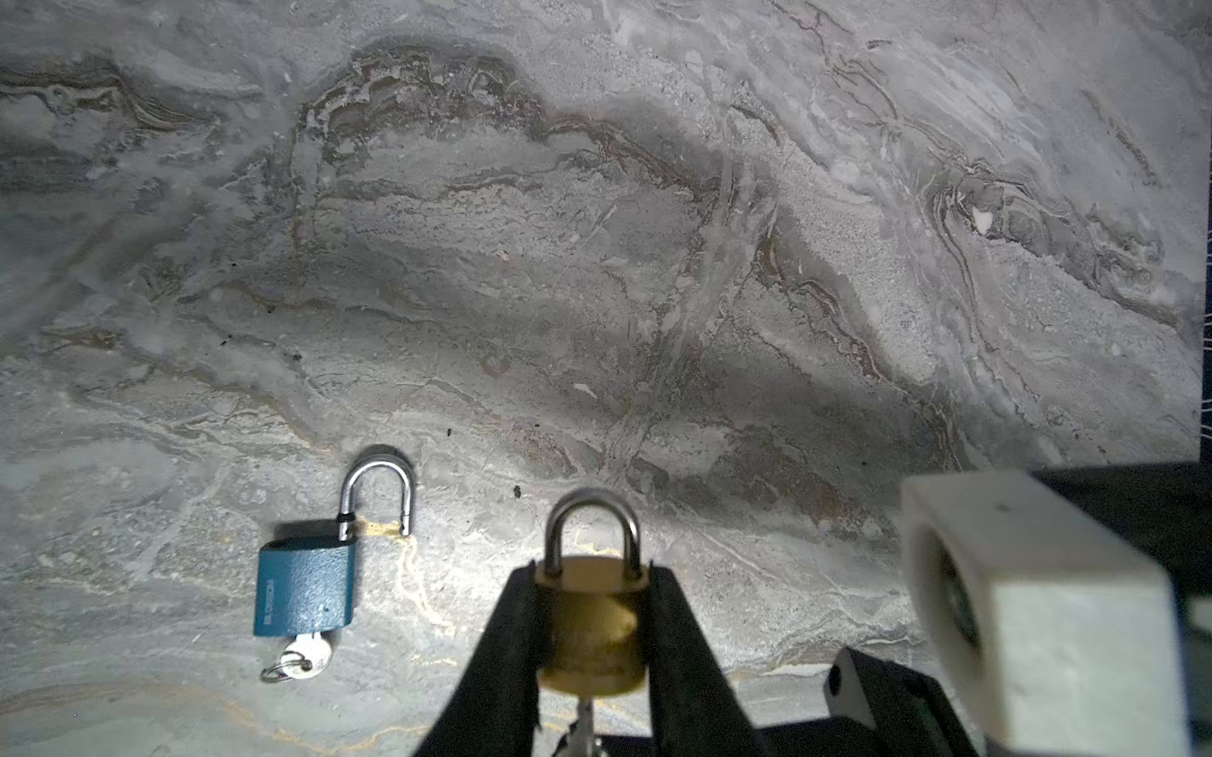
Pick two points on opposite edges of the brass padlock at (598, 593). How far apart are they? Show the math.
Real size ≈ 1.9 cm
Edge pixels: (542, 593), (644, 593)
Apparent size = 644 - 542 = 102 px
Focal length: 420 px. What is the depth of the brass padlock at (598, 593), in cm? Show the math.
Depth = focal length × real size / apparent size = 420 × 1.9 / 102 = 7.8 cm
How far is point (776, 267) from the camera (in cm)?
27.0
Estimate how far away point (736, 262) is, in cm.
26.2
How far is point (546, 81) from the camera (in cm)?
23.2
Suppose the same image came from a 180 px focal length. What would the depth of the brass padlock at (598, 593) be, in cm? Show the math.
Depth = focal length × real size / apparent size = 180 × 1.9 / 102 = 3.4 cm
